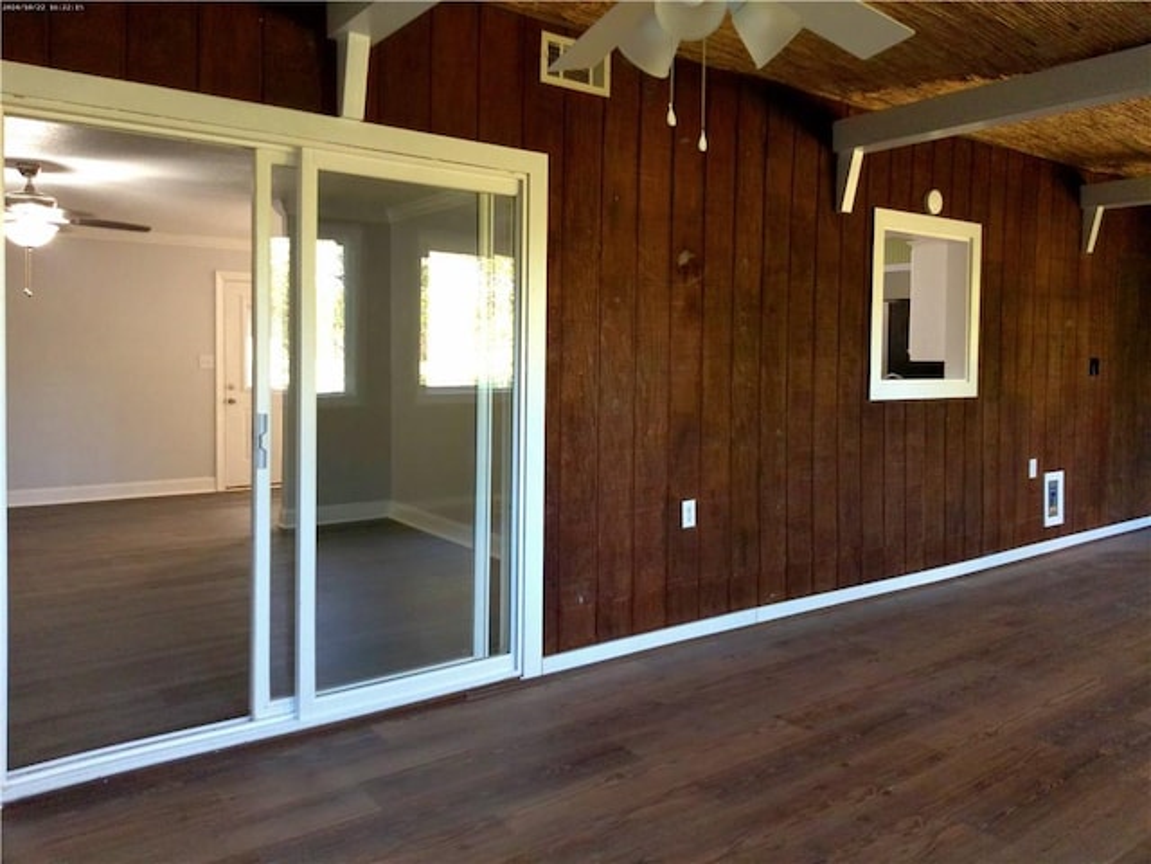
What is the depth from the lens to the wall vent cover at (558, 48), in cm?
347.7
